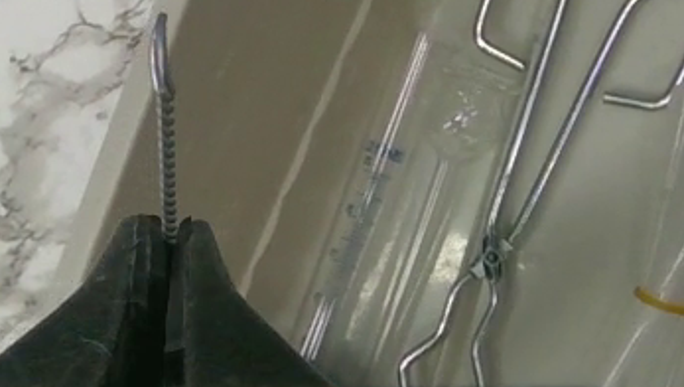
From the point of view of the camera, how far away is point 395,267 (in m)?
0.37

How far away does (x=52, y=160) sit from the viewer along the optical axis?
0.44 meters

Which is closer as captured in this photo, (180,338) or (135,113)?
(180,338)

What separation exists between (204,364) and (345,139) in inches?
10.84

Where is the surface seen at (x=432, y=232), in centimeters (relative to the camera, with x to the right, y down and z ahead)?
(3.5, 1.5, 35.9)

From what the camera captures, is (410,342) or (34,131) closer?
(410,342)

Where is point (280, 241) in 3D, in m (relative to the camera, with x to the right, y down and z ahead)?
(-0.026, 0.020, 0.358)

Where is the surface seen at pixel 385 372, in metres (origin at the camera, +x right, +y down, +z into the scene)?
(0.017, 0.074, 0.372)

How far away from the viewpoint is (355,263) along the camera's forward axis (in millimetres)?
376

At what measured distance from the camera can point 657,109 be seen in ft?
1.06

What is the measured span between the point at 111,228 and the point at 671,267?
0.656 ft

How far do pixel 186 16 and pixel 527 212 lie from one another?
0.544 ft

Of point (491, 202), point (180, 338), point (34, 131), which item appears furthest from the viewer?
point (34, 131)

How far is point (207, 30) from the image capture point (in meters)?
0.24

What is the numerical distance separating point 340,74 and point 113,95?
0.15 metres

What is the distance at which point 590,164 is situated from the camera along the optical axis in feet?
1.10

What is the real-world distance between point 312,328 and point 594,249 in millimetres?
124

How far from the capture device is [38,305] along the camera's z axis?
0.45 metres

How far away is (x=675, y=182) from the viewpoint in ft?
1.06

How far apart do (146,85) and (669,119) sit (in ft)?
0.62

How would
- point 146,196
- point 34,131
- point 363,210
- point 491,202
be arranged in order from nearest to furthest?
point 146,196 → point 491,202 → point 363,210 → point 34,131

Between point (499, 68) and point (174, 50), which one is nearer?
point (174, 50)

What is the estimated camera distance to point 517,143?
341 mm
